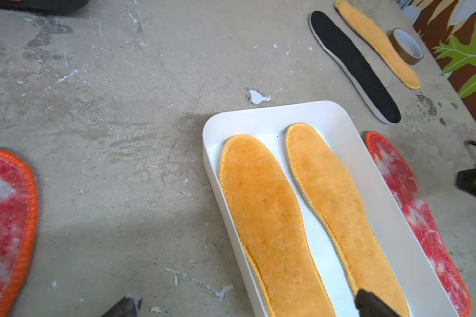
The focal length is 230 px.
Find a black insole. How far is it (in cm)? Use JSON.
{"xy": [334, 38], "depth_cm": 40.4}
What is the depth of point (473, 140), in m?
0.463
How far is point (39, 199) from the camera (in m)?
0.168
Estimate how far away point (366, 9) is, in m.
0.532
